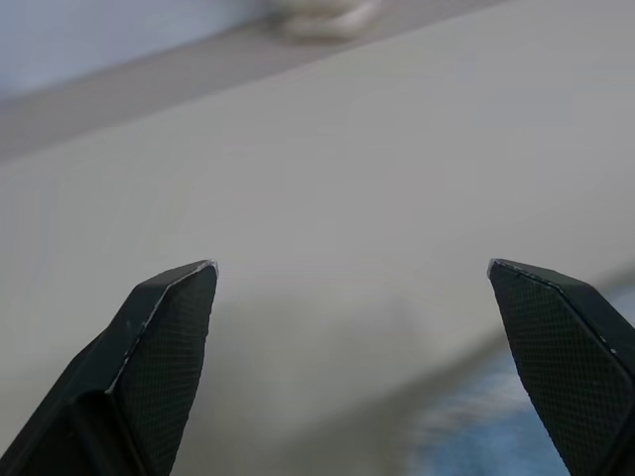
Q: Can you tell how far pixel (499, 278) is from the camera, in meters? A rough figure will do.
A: 0.10 m
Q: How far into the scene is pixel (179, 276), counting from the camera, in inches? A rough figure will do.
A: 3 in
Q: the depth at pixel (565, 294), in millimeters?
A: 73 mm
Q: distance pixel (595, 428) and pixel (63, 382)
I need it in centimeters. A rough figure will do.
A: 9 cm
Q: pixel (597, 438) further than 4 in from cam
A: No
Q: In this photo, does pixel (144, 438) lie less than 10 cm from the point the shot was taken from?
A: Yes
